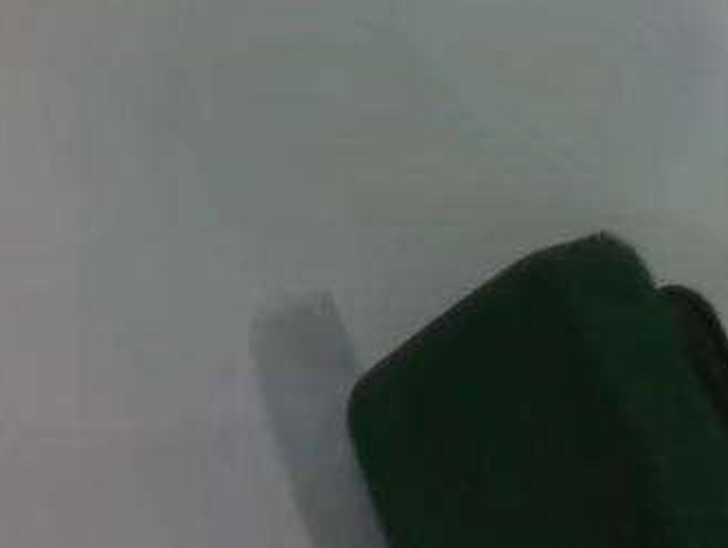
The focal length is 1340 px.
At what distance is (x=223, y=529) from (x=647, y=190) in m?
0.118

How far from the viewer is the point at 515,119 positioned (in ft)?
0.981

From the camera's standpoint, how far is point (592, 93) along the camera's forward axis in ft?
1.002

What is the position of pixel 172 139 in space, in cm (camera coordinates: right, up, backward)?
(-4.0, 2.8, -28.2)

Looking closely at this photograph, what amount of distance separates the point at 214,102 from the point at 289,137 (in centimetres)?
1.7

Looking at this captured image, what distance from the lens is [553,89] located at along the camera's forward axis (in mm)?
303

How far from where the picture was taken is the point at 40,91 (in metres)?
0.283

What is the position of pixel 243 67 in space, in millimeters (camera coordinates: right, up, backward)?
(-26, 45, -289)

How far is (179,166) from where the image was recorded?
280 millimetres

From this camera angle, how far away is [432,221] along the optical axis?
0.945 ft

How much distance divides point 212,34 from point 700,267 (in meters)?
0.120

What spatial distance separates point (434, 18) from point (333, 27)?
2.4 cm

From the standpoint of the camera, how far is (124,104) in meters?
0.282

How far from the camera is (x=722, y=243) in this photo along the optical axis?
301 mm

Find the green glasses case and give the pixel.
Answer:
(603, 491)
